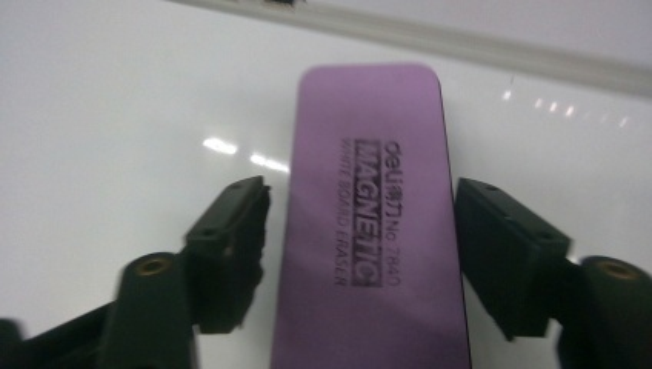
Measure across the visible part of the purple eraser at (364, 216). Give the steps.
Actual size ≈ 4.1 cm
Opposite edges: (288, 216), (452, 216)
Apparent size = 452 - 288 = 164 px
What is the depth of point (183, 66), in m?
0.167
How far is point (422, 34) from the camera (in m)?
0.162
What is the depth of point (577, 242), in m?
0.118
